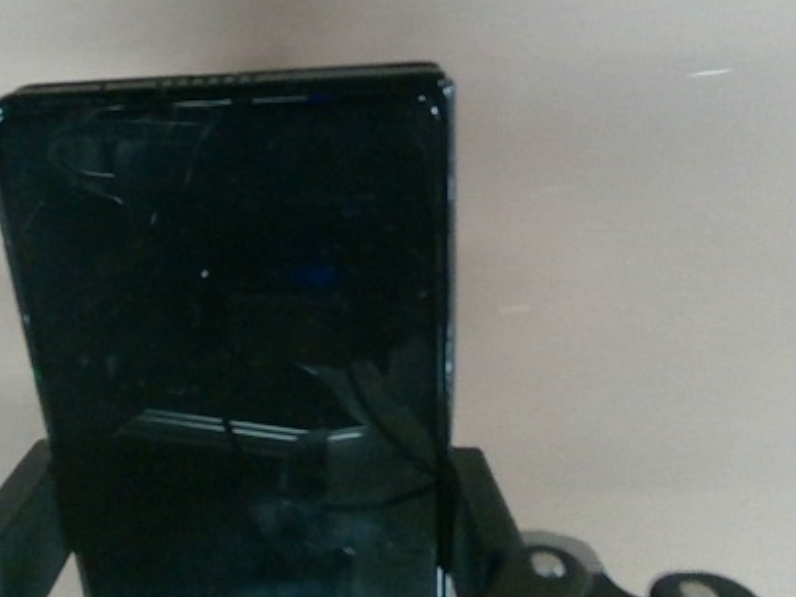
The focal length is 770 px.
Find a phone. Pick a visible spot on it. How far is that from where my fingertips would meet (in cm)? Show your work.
Where the fingertips would meet: pixel (266, 473), depth ≈ 16.4 cm
Phone: pixel (229, 241), depth ≈ 11.7 cm
Forward = object depth - fingertip depth = 11.7 - 16.4 = -4.7 cm
Right of the fingertips ≈ -0.2 cm
Down from the fingertips ≈ -5.3 cm
Straight-line distance = sqrt(forward^2 + right^2 + down^2) = sqrt((-4.7)^2 + (-0.2)^2 + (-5.3)^2) = 7.1 cm
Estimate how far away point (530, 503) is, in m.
0.28
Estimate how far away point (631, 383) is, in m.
0.27
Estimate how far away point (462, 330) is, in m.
0.26
